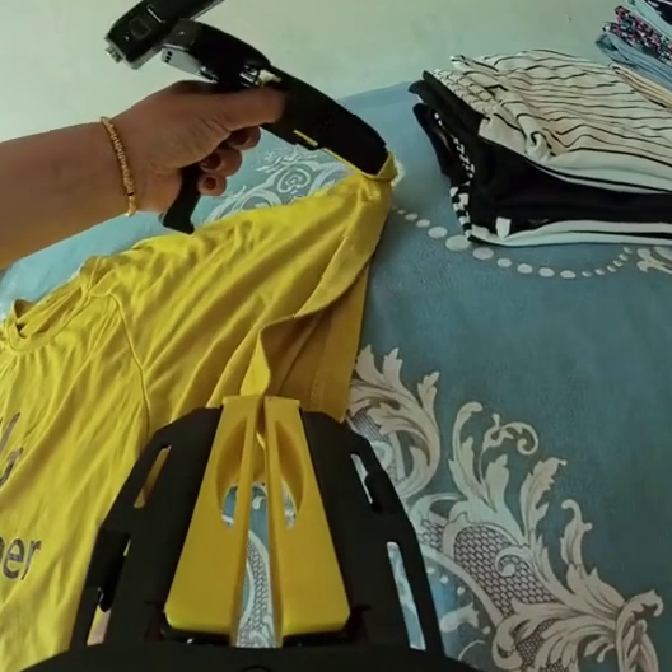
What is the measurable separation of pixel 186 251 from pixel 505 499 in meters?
0.45

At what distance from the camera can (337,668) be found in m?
0.04

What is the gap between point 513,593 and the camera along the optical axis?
5.80 inches

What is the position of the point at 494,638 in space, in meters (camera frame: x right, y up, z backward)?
(0.093, -0.146, -0.134)

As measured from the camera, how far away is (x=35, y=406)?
36.9cm

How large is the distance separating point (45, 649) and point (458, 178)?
0.60 meters

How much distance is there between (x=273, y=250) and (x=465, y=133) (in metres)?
0.25

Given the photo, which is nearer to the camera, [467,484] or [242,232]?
[467,484]

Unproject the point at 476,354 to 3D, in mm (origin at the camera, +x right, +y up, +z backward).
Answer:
(100, -10, -249)

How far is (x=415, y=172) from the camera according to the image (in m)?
0.43

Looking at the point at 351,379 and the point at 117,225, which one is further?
the point at 117,225

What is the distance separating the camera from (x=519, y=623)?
13.6cm

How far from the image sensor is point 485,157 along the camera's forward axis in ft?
1.00

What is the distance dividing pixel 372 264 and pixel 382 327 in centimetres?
8.1

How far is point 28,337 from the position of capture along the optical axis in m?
0.49

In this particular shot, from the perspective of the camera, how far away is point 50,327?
0.49m

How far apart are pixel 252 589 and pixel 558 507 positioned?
7.37 inches

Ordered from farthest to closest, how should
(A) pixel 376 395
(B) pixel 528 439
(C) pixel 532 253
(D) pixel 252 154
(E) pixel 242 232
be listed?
(D) pixel 252 154
(E) pixel 242 232
(C) pixel 532 253
(A) pixel 376 395
(B) pixel 528 439

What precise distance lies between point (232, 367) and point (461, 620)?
23.5cm

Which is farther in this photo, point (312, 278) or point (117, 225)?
point (117, 225)

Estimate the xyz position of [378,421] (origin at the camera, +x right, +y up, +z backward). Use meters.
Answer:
(0.029, -0.055, -0.231)

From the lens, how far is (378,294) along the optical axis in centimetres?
31.0

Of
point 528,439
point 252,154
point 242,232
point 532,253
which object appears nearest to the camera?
point 528,439
